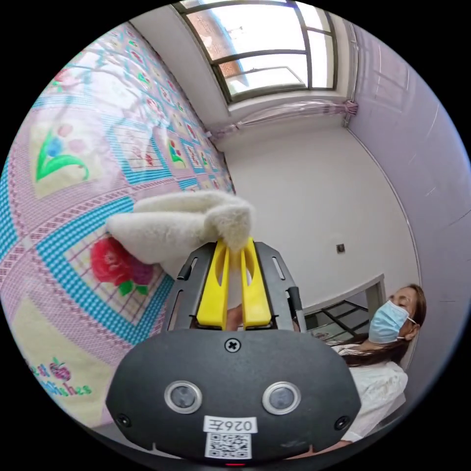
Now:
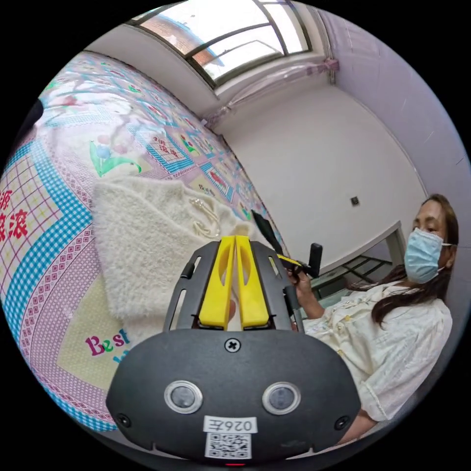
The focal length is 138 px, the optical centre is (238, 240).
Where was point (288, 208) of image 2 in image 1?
[272, 242]
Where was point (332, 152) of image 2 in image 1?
[327, 194]
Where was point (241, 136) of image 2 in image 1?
[241, 158]
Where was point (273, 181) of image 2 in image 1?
[263, 212]
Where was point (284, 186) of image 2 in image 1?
[273, 219]
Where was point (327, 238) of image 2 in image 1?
[305, 278]
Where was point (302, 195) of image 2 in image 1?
[289, 232]
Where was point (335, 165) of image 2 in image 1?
[326, 208]
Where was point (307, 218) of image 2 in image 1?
[289, 255]
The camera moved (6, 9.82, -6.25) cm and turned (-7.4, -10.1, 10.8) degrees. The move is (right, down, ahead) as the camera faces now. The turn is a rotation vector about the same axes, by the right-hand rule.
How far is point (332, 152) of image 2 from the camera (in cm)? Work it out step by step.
In image 1: (327, 194)
Lens distortion: too large to triangulate
Estimated depth ≈ 116.7 cm
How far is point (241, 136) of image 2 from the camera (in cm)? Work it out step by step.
In image 1: (241, 158)
Lens distortion: too large to triangulate
Estimated depth ≈ 156.8 cm
